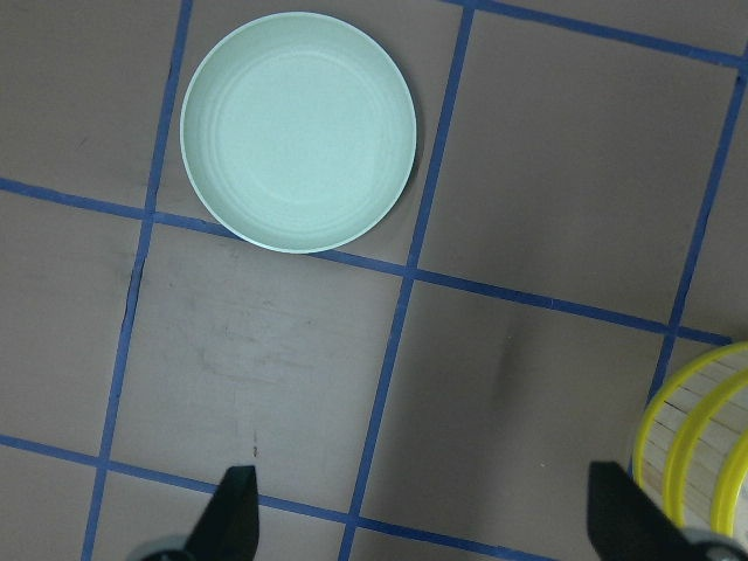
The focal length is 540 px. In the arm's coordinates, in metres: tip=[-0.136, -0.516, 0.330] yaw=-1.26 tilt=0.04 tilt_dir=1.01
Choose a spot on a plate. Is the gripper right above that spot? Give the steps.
Plate: at (298, 129)
Going straight down, the gripper lands at: (400, 317)
Offset right in the picture ≈ -0.089 m
Offset up in the picture ≈ 0.170 m
Picture right, in the arm's axes = (cos(yaw), sin(yaw)) = (cos(-1.26), sin(-1.26)) = (0.306, -0.952)
Picture up, in the arm's axes = (-sin(yaw), cos(yaw)) = (0.952, 0.306)
Move = offset right · picture right + offset up · picture up = -0.089 · (0.306, -0.952) + 0.170 · (0.952, 0.306) = (0.135, 0.137) m
Target = tip + move = (-0.136, -0.516) + (0.135, 0.137) = (-0.001, -0.379) m
Distance to move = √(0.135² + 0.137²) = 0.192 m
Lined up (within 0.02 m)? 0.192 ≥ 0.02, so no
